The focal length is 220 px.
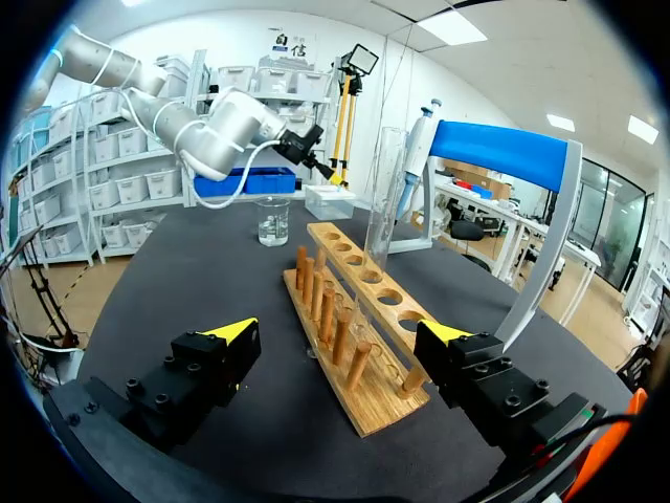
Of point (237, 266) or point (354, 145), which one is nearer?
point (237, 266)

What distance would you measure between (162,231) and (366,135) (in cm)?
244.9

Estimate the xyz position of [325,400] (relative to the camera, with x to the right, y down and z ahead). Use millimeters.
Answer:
(-13, 136, 157)

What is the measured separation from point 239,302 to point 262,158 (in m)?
2.16

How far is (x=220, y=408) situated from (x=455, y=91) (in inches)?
161.42

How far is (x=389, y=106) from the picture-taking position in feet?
7.66

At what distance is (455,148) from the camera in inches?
10.91

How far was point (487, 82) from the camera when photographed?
7.297 feet

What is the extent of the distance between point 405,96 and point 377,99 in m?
0.47

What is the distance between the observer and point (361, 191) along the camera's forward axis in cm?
267.6

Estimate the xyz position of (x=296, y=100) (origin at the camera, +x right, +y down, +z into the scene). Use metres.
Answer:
(-0.349, -1.180, 1.502)

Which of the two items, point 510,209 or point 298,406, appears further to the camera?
point 510,209

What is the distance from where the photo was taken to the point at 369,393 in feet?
0.50

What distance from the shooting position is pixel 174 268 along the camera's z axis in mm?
295

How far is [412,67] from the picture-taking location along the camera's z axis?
85.65 inches

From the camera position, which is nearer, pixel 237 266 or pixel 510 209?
pixel 237 266

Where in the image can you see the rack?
[351,326]

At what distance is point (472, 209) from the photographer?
2796mm

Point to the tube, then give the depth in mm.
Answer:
(382,200), 161 mm
